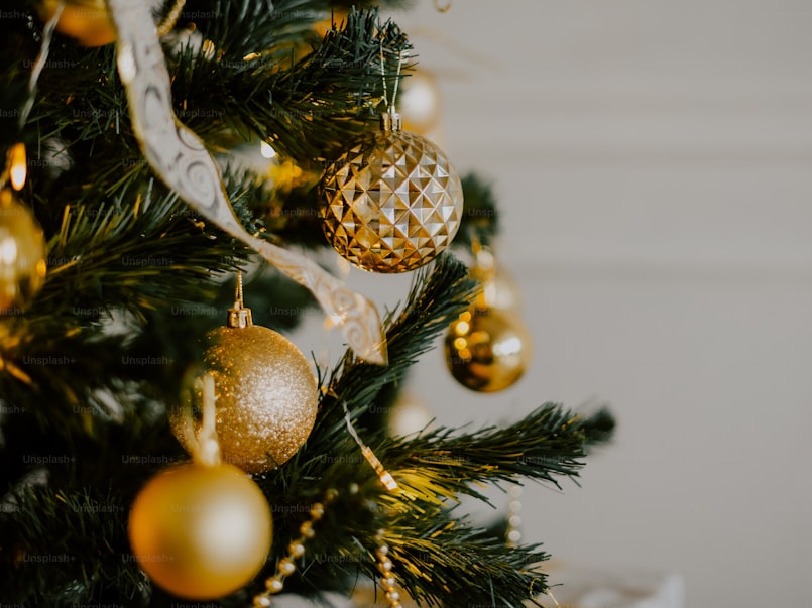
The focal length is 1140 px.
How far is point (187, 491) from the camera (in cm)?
40.9
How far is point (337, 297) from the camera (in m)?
0.46
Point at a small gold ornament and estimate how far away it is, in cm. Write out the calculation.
Location: (256, 393)
Edge pixels: (240, 280), (266, 470)
Size in the image = sqrt((266 - 240)^2 + (470 - 280)^2) = 192 px
Actual size ≈ 8.0 cm
Depth = focal length * actual size / size in the image = 1140 * 8.0 / 192 = 47.5 cm
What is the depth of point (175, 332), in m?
0.40
